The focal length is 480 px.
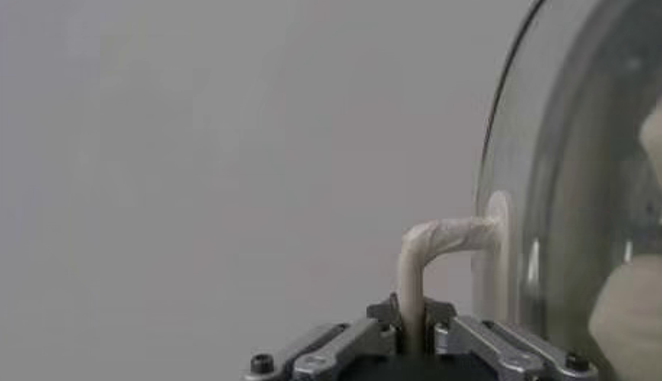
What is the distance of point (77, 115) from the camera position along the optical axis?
51.9 centimetres

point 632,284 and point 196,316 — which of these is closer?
point 632,284

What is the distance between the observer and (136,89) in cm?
52.4

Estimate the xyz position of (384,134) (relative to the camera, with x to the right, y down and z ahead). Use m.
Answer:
(0.059, -0.061, 0.512)

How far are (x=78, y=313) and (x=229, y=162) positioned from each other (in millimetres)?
206

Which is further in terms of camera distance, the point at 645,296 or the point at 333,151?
the point at 333,151

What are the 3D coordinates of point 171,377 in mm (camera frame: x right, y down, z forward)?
(-155, 183, 480)

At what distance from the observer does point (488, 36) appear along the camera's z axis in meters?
0.524

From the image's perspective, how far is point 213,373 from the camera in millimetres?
480

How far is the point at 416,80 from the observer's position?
1.710 feet

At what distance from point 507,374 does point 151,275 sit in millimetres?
419

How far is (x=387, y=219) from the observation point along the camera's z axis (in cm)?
49.8

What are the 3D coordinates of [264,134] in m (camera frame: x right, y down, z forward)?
(-0.069, -0.059, 0.516)

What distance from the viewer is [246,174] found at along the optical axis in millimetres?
509

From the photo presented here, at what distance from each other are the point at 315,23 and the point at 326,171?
16.9 centimetres

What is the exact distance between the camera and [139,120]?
1.701ft

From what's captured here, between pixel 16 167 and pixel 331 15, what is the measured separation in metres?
0.361

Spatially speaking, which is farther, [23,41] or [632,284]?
[23,41]

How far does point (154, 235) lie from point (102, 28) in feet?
0.755

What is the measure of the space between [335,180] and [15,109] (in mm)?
335

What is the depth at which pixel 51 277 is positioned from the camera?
49.4cm
